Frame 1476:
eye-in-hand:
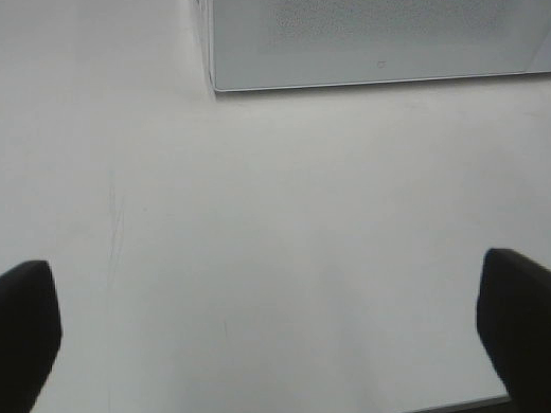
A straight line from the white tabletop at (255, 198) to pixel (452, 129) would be 22.0 centimeters long.
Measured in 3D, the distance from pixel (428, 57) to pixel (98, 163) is 34.1 centimeters.
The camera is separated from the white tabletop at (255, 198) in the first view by 46.3 centimeters.
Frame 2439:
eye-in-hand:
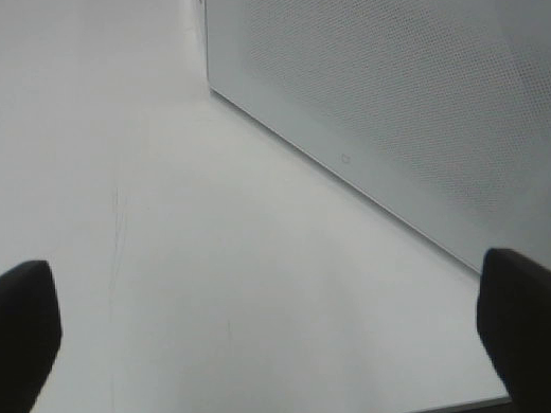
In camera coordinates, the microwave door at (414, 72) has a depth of 33.2 centimeters.
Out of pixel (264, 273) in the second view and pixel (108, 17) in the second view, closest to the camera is pixel (264, 273) in the second view.
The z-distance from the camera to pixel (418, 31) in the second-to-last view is 49.7 centimeters.
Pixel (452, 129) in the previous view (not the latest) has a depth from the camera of 52.9 centimeters.
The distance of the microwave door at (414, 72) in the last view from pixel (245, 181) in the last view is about 17.9 centimeters.
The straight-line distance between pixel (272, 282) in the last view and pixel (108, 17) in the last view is 38.3 centimeters.
